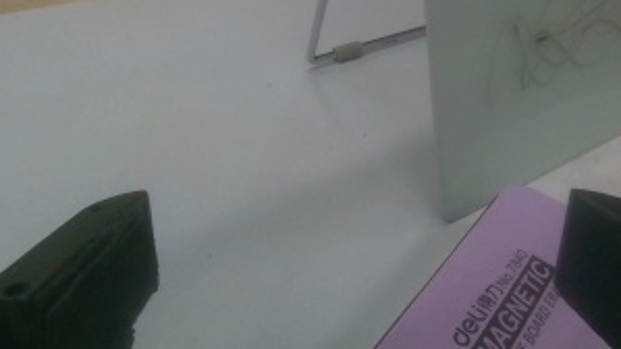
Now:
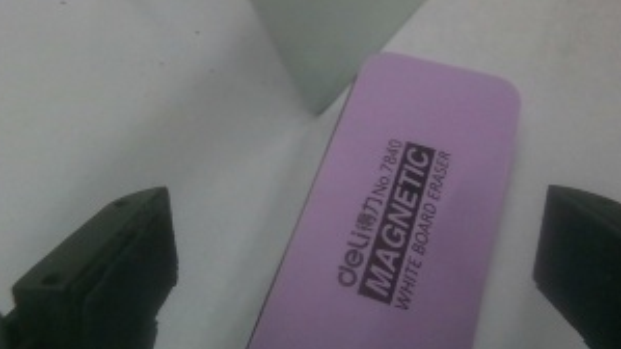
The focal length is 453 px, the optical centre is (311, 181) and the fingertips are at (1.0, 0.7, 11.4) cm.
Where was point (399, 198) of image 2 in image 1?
[519, 294]
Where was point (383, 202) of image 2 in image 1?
[503, 292]
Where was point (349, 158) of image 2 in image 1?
[480, 251]
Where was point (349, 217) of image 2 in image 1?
[472, 294]
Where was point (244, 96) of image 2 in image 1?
[389, 190]
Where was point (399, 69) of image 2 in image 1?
[534, 202]
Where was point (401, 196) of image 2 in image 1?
[521, 293]
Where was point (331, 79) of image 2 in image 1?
[471, 197]
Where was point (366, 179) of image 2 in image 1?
[492, 271]
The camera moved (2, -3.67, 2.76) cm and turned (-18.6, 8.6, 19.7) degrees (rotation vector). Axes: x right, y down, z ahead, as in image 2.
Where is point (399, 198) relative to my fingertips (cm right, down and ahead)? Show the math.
In image 1: (519, 294)
Lens distortion: small
Without the rotation = (519, 294) rotated by (18.6, -8.6, -19.7) degrees = (441, 84)
Shift in y = 84 − 198 = -114 px
Pixels from centre = 84 − 181 = -97 px
Depth = (focal length × move down − pixels from centre × move ahead) ÷ shift = (453 × (-3.67) − (-97) × 2.76) ÷ (-114) = (-1662.51 − (-267.72)) ÷ (-114) = -1394.79 ÷ (-114) = 12.2 cm
Right of the camera = (x − centre x) × depth ÷ focal length = (399 − 311) × 12.2 ÷ 453 = 2.4 cm
Down from the camera = (y − centre y) × depth ÷ focal length = (198 − 181) × 12.2 ÷ 453 = 0.5 cm
Offset = (right, down, depth) − fingertips = (2.4, 0.5, 12.2) − (1.0, 0.7, 11.4) = (1.4, -0.2, 0.8) cm
Would closing now pinch that exact spot? maybe
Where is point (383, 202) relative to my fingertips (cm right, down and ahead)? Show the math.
In image 1: (503, 292)
Lens distortion: small
Without the rotation = (503, 292) rotated by (18.6, -8.6, -19.7) degrees = (427, 88)
Shift in y = 88 − 202 = -114 px
Pixels from centre = 88 − 181 = -93 px
Depth = (focal length × move down − pixels from centre × move ahead) ÷ shift = (453 × (-3.67) − (-93) × 2.76) ÷ (-114) = (-1662.51 − (-256.68)) ÷ (-114) = -1405.83 ÷ (-114) = 12.3 cm
Right of the camera = (x − centre x) × depth ÷ focal length = (383 − 311) × 12.3 ÷ 453 = 2.0 cm
Down from the camera = (y − centre y) × depth ÷ focal length = (202 − 181) × 12.3 ÷ 453 = 0.6 cm
Offset = (right, down, depth) − fingertips = (2.0, 0.6, 12.3) − (1.0, 0.7, 11.4) = (1.0, -0.1, 0.9) cm
Would closing now pinch that exact spot? maybe
